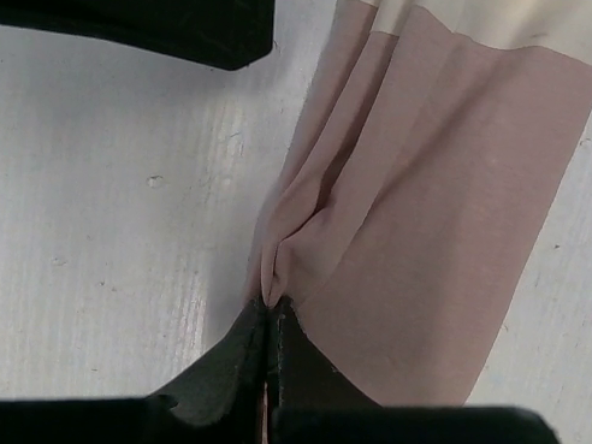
Along the viewing direction, how far away is point (87, 286)? No need to be exact.
About 15 cm.
Based on this photo, what's the distance between point (366, 164) and point (513, 130)? No need to be exact.
About 5 cm.
distance point (249, 266) and point (87, 286)
No need to be exact.
About 5 cm.
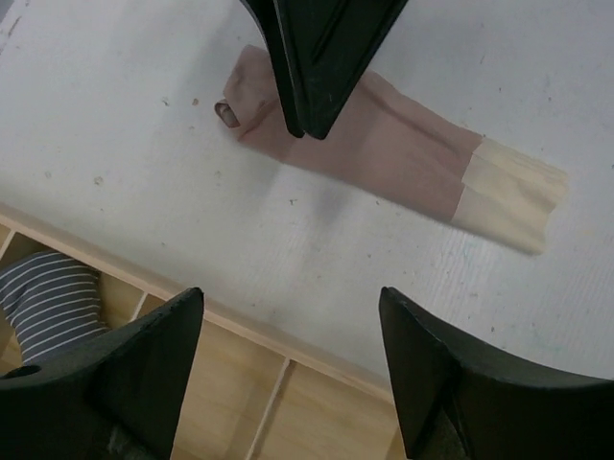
Along the viewing direction, how far away is point (367, 154)? No need to be exact.
About 31 cm.
Based on this photo, what's the distance between point (305, 55) and point (94, 275)? No need to be exact.
About 24 cm.
distance point (280, 279) and point (454, 369)
No need to be exact.
About 23 cm.
